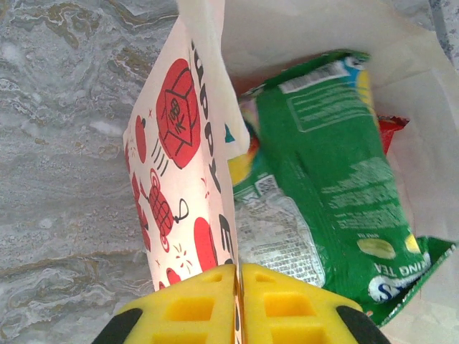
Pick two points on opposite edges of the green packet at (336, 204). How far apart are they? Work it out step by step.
Physical span ≈ 13.9 cm
Endpoints: (278, 75), (389, 320)
Apparent span = √((389 − 278)² + (320 − 75)²) = 269 px
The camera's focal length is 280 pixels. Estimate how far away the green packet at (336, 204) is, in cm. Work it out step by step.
Distance = focal length × physical span / apparent span = 280 × 13.9 / 269 = 14.5 cm
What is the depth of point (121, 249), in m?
0.305
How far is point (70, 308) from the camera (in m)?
0.282
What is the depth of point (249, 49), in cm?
14.6
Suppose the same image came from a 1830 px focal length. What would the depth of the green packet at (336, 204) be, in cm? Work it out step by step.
Distance = focal length × physical span / apparent span = 1830 × 13.9 / 269 = 94.6 cm
